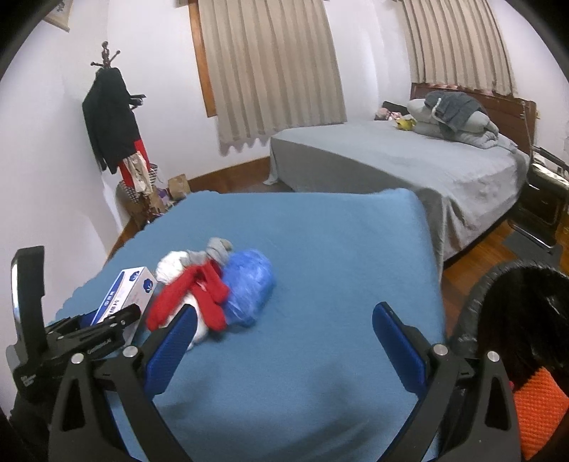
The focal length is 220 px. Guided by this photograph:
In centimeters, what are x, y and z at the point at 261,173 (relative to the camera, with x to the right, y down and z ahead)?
(-26.8, -78.2, 239.8)

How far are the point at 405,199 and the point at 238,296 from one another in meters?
0.367

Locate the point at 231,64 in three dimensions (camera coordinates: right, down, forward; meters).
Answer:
(-0.558, -1.857, 1.667)

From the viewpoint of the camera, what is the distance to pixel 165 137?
6.219 ft

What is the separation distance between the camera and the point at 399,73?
6.735 feet

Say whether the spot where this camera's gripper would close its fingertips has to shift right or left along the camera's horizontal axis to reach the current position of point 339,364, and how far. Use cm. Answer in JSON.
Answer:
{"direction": "right", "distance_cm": 4.4}

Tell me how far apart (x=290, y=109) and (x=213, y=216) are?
7.408ft

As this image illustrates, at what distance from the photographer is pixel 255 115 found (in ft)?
6.801

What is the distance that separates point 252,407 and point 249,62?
8.560 ft

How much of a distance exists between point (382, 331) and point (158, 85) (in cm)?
261.5

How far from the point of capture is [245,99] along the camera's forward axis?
6.368 ft

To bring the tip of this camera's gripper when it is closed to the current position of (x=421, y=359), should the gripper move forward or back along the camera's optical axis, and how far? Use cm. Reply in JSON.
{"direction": "back", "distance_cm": 7.0}

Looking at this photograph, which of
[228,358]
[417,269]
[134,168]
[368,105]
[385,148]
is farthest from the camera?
[368,105]

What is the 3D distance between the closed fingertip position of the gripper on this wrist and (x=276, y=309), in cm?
10.0

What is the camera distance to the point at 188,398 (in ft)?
0.474

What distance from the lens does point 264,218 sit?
0.391m

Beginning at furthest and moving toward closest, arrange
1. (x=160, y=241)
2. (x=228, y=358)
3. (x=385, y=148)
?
(x=385, y=148) → (x=160, y=241) → (x=228, y=358)

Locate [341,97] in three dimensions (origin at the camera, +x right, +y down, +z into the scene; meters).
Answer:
(0.713, -1.815, 2.244)

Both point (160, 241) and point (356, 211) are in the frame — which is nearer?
point (356, 211)

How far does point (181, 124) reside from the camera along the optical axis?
74.67 inches

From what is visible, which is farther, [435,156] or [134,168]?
[134,168]

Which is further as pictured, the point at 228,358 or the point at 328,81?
the point at 328,81

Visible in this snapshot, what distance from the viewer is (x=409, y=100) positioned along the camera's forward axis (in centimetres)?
216.9

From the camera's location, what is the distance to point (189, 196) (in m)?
0.604

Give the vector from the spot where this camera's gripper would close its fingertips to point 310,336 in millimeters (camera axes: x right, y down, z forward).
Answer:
(22, 50, 60)

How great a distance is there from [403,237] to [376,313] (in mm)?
222

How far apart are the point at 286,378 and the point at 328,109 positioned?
279.8 centimetres
